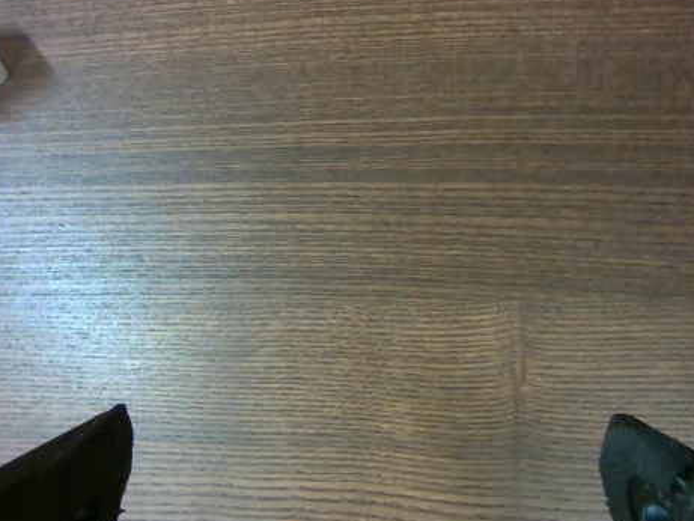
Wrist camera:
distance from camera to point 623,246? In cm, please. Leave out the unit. 17
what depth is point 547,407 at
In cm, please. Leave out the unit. 17
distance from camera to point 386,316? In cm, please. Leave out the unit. 18
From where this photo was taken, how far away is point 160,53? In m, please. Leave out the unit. 0.21
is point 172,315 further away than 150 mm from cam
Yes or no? yes
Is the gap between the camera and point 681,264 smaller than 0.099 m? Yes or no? no
